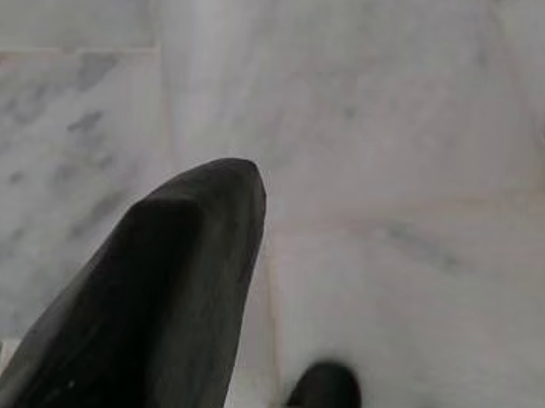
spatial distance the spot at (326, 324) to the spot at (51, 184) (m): 0.332
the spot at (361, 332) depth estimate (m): 0.645
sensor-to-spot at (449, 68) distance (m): 0.646
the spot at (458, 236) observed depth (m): 0.634
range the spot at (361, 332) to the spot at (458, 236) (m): 0.139
